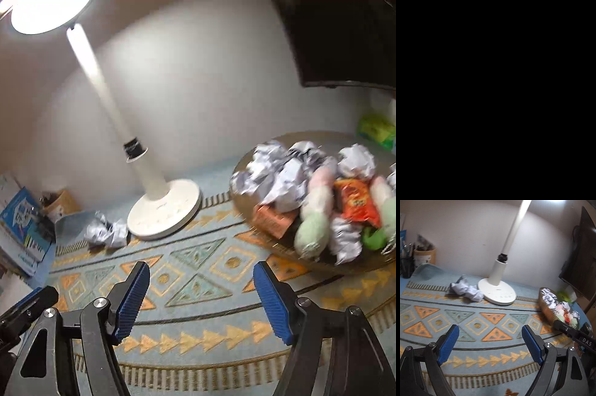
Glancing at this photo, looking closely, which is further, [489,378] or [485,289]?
[485,289]

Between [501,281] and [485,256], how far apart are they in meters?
0.136

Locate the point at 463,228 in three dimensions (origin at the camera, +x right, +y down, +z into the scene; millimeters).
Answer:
(-125, -272, 268)

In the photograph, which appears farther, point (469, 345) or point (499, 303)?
point (499, 303)

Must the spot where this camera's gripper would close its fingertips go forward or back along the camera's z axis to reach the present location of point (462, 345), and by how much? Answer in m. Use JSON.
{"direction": "forward", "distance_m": 0.043}

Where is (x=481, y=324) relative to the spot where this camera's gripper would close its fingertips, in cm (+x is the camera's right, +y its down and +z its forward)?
(-3.0, 3.2, 10.7)

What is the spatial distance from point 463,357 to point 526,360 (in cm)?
15.6

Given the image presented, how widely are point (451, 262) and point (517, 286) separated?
0.340m

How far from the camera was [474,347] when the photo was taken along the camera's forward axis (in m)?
0.180

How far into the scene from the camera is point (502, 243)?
13.57 inches

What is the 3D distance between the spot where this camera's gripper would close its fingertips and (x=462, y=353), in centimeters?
10.3

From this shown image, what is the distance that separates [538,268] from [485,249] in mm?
299

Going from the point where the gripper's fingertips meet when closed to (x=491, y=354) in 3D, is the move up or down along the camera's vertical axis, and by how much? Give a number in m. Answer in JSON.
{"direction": "down", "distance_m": 0.088}

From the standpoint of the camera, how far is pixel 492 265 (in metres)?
0.401

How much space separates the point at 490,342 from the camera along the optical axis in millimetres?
203

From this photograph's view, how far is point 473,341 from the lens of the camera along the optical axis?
191mm

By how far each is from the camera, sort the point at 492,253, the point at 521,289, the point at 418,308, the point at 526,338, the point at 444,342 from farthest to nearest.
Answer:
the point at 521,289 > the point at 492,253 > the point at 418,308 > the point at 526,338 > the point at 444,342

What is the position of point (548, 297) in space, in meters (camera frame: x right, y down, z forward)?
(0.195, -0.004, 0.323)

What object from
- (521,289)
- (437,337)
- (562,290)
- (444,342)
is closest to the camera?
(444,342)

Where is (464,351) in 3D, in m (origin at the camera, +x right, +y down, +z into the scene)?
(-0.069, 0.113, 0.165)

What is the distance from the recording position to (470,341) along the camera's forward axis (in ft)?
0.612

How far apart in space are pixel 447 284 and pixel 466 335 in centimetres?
21.0

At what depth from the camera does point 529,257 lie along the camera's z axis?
41.2 centimetres

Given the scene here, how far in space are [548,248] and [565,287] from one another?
400 mm

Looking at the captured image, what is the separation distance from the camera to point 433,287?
26.7 centimetres

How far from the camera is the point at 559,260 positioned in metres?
0.448

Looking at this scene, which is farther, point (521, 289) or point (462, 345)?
point (521, 289)
